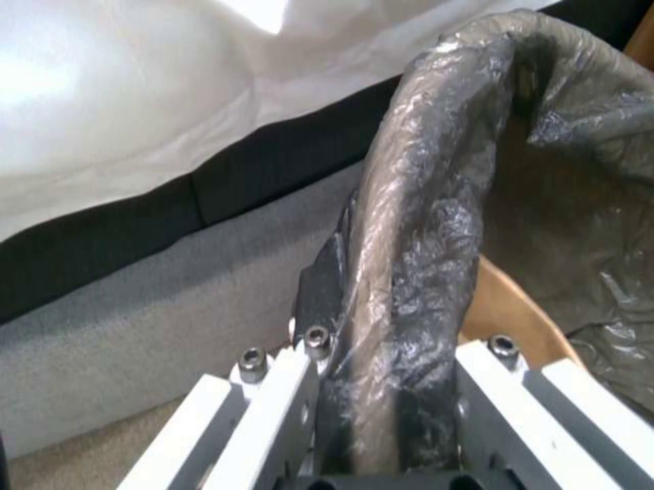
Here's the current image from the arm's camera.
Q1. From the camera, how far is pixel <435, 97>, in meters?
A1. about 0.116 m

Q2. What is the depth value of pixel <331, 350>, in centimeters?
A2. about 9.8 cm

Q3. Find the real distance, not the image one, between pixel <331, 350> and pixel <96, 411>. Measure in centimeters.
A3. about 36.6 cm

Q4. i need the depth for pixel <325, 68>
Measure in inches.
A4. about 8.5 in

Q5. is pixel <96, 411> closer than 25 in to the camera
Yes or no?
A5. yes

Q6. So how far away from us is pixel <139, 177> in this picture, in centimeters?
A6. about 19.4 cm

